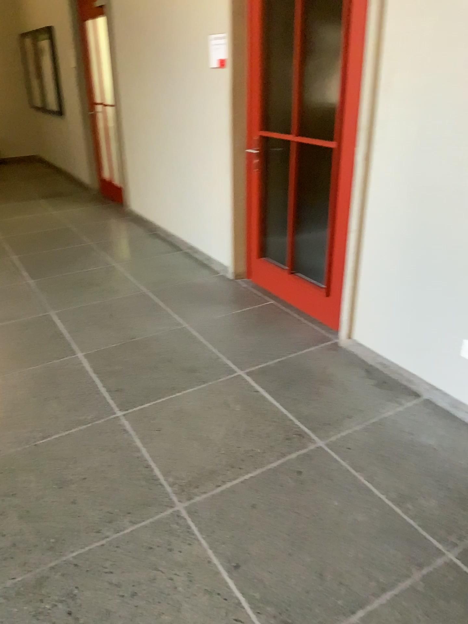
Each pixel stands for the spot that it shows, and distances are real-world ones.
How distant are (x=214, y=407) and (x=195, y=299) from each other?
51.3 inches

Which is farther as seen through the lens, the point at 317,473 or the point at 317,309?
the point at 317,309

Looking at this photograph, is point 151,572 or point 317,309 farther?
point 317,309

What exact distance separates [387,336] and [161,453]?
4.38 feet

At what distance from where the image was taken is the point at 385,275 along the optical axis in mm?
2678

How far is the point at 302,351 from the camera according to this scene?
119 inches

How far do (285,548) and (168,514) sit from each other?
45 cm

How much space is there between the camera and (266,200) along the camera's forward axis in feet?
11.7

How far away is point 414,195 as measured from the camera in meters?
2.39

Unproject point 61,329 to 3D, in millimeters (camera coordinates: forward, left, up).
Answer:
(3312, 1098, -152)

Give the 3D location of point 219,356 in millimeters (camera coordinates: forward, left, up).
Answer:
(2984, 78, -291)

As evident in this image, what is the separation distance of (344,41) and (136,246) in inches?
110

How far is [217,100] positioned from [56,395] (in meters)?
2.31

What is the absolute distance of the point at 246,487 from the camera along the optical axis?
6.74ft

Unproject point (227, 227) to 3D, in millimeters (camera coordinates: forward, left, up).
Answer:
(3961, 48, 599)

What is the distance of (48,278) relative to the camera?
13.5 ft

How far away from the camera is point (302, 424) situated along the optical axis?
2410mm

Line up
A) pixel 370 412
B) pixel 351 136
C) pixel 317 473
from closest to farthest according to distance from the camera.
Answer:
1. pixel 317 473
2. pixel 370 412
3. pixel 351 136

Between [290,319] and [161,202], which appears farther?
[161,202]

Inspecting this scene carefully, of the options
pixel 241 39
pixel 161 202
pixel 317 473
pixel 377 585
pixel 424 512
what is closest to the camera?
pixel 377 585

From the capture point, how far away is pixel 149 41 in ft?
14.4

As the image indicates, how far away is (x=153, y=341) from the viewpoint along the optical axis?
3.16 m

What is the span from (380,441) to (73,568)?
1.34 m
